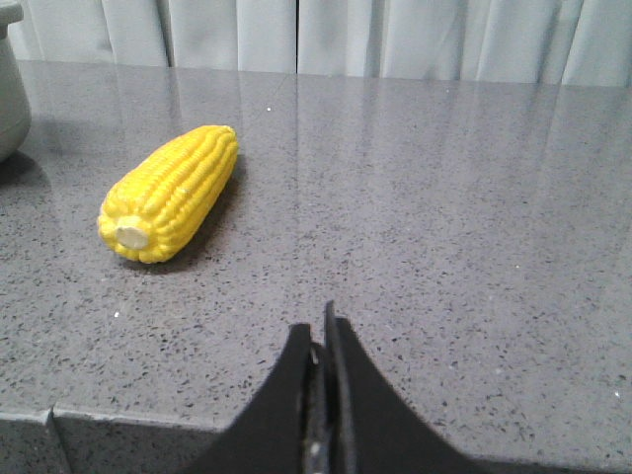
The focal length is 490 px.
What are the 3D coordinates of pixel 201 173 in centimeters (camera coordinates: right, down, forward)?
(-6.8, -3.2, 29.9)

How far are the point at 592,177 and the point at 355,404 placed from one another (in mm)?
408

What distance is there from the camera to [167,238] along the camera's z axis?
26.1 cm

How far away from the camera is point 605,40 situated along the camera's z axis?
2.252ft

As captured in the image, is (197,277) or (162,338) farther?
(197,277)

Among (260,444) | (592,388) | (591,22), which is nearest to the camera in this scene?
(260,444)

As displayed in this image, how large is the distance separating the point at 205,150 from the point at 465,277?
0.597 feet

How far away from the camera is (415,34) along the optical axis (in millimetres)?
703

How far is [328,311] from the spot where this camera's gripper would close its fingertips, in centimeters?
10.8

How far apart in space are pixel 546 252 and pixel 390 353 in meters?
0.14

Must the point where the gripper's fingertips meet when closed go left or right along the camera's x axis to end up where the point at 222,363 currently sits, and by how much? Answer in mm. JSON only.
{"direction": "left", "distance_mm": 42}

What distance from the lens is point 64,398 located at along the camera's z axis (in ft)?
0.64

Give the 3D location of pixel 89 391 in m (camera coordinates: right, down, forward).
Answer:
(-0.090, 0.067, 0.198)

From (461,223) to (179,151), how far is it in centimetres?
19.3

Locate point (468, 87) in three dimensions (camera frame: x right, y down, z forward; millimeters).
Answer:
(219, -195, 689)

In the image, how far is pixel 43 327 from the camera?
23.1cm

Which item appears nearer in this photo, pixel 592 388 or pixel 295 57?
pixel 592 388

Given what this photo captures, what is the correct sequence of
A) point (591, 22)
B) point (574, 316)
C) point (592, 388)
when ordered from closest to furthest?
point (592, 388) → point (574, 316) → point (591, 22)

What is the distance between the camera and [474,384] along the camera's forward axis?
8.13 inches

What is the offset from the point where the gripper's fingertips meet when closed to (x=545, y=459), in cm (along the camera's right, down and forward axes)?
(8.1, 5.2, 6.0)

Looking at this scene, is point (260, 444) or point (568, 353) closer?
point (260, 444)

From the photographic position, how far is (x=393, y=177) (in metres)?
0.40

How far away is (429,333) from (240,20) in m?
0.62

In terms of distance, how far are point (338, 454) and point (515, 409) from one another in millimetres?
142

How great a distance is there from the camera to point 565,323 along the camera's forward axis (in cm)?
24.3

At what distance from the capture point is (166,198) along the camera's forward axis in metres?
0.26

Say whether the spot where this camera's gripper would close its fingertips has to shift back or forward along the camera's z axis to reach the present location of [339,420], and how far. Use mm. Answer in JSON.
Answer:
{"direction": "back", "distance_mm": 37}
